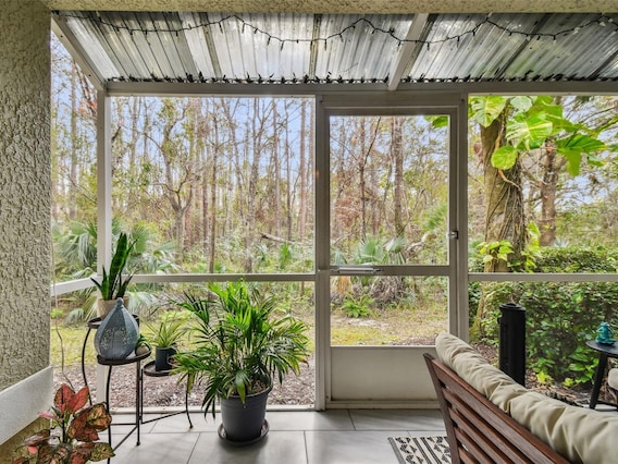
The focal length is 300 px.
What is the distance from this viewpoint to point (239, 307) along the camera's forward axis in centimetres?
195

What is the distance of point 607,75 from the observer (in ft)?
7.87

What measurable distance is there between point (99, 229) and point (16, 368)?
1.20 meters

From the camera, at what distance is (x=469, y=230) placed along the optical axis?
9.01ft

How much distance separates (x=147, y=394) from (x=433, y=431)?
222 centimetres

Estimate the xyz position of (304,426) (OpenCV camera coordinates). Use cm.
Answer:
(-4, 140, 215)

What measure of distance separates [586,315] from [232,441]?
3.14 metres

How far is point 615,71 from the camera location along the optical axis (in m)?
2.35

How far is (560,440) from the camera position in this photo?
771 mm

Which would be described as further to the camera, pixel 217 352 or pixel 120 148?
pixel 120 148

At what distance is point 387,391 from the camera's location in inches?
95.7

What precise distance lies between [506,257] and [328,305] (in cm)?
177

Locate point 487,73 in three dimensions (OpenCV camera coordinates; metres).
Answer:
(1.36, -1.21, 2.35)

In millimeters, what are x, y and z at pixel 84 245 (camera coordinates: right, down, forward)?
(-1859, 112, 2376)

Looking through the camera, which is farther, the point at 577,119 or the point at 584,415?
the point at 577,119

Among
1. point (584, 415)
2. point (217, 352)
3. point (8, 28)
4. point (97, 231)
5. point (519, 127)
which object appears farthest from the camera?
point (519, 127)

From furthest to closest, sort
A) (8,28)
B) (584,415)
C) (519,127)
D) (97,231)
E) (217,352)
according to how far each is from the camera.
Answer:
1. (519,127)
2. (97,231)
3. (217,352)
4. (8,28)
5. (584,415)

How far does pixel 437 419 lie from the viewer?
2277mm

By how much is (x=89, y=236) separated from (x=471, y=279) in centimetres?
315

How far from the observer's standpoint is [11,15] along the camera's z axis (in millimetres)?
1320

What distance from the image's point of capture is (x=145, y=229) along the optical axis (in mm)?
2490

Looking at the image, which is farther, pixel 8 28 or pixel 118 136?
pixel 118 136

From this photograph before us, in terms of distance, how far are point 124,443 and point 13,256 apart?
1426 millimetres
